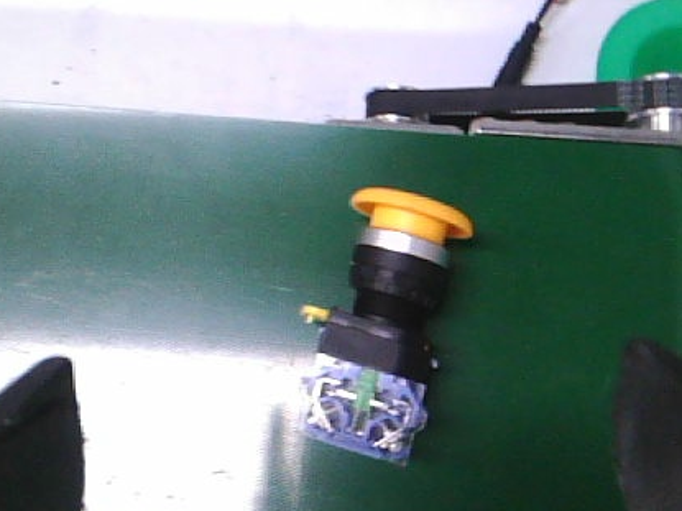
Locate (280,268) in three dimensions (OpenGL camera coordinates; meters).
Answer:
(-0.020, -0.004, -0.265)

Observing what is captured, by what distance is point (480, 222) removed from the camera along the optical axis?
0.874ft

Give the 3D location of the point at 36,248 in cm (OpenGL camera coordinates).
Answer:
(-10.0, 0.2, -26.7)

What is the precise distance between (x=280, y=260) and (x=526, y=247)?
8.1 centimetres

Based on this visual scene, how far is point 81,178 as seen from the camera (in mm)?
272

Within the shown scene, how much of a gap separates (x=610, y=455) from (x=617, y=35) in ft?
0.54

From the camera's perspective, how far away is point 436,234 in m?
0.25

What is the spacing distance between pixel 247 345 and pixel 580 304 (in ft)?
0.35

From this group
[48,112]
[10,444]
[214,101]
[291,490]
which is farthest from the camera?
[214,101]

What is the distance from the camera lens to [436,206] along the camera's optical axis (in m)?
0.25

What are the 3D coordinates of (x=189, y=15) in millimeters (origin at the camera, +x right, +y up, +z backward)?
(-68, 108, -358)

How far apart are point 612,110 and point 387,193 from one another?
9.0 cm

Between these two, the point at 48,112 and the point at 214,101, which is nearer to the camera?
the point at 48,112

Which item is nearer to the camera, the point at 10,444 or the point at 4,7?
the point at 10,444

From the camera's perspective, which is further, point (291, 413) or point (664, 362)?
point (291, 413)

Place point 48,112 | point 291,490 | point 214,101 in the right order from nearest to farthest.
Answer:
point 291,490 < point 48,112 < point 214,101

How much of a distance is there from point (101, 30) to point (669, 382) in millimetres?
319

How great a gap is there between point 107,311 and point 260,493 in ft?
0.24

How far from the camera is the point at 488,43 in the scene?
35.2 cm

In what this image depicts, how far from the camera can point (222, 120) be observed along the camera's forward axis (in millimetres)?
275

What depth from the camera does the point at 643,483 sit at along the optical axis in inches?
4.28

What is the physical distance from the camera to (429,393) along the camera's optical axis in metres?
0.26

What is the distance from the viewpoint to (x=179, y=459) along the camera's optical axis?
10.00 inches
